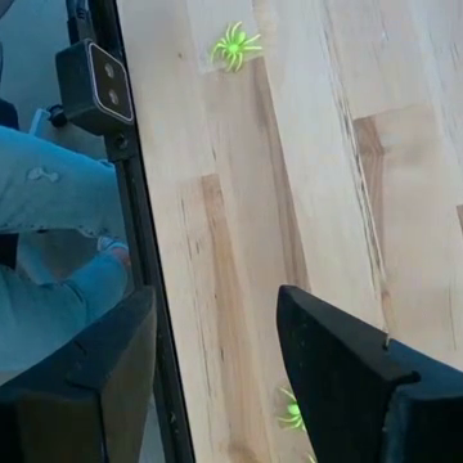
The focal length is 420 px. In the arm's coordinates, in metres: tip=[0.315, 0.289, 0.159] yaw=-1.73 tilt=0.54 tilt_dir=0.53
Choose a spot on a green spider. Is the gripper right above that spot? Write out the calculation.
Green spider: at (233, 45)
Spot straight below the gripper: (293, 272)
Gap right in the picture ~ -0.037 m
Gap up in the picture ~ 0.151 m
Picture right, in the arm's axes = (cos(yaw), sin(yaw)) = (cos(-1.73), sin(-1.73)) = (-0.159, -0.987)
Picture up, in the arm's axes = (-sin(yaw), cos(yaw)) = (0.987, -0.159)
Move = gap right * picture right + gap up * picture up = -0.037 * (-0.159, -0.987) + 0.151 * (0.987, -0.159) = (0.155, 0.013) m
Target = tip + move = (0.315, 0.289) + (0.155, 0.013) = (0.470, 0.302) m
Distance to move = sqrt(0.155**2 + 0.013**2) = 0.156 m
Lined up (within 0.02 m)? 0.156 >= 0.02, so no
